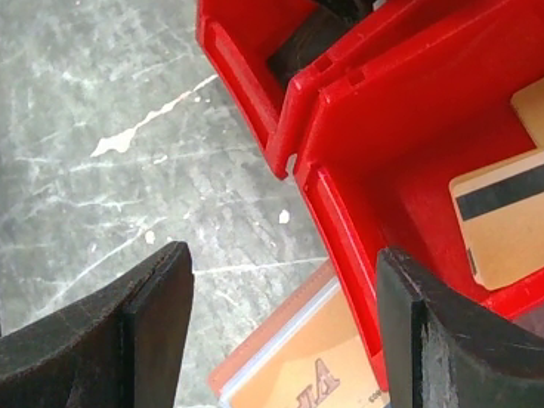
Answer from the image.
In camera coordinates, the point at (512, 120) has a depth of 28.7 centimeters.
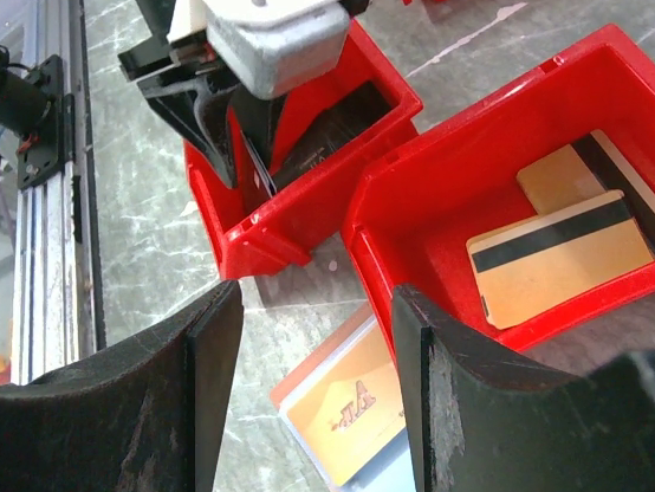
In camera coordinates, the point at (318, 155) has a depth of 36.0 centimeters.
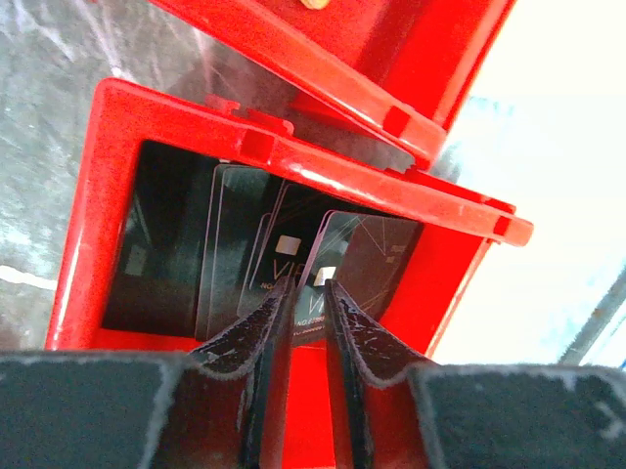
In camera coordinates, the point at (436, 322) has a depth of 18.0 centimeters.
